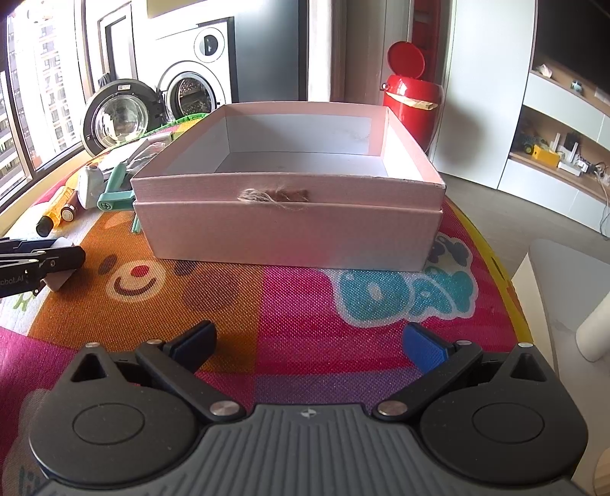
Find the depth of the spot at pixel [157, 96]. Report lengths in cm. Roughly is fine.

Around 126 cm.

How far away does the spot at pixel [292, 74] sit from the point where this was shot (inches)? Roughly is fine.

Maybe 41 in.

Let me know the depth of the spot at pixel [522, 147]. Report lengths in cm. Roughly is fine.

The spot at pixel [522, 147] sits about 126 cm away.

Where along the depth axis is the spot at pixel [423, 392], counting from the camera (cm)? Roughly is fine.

Close to 6 cm.

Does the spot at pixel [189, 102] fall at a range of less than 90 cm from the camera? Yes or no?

No

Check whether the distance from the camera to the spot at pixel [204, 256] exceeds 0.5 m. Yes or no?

No

